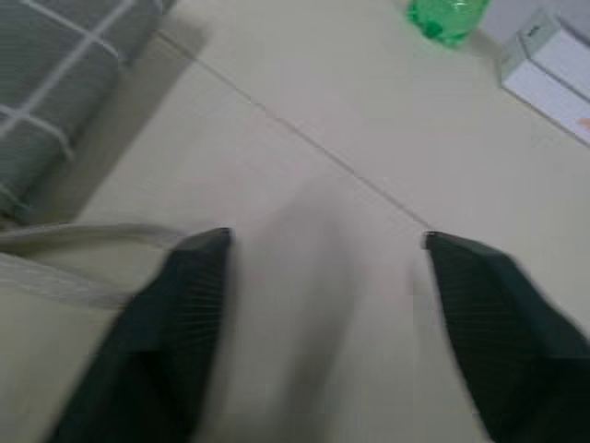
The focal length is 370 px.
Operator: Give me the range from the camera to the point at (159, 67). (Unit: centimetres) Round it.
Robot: I'd say 14 centimetres.
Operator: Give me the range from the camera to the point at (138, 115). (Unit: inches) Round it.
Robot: Roughly 5 inches.
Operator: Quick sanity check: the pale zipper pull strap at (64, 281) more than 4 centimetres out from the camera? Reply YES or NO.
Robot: YES
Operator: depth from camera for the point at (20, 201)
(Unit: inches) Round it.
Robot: About 4 inches.
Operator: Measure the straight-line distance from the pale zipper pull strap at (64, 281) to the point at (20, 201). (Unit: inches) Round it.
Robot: Best guess: 1 inch.
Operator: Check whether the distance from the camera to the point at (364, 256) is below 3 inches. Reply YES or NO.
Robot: NO
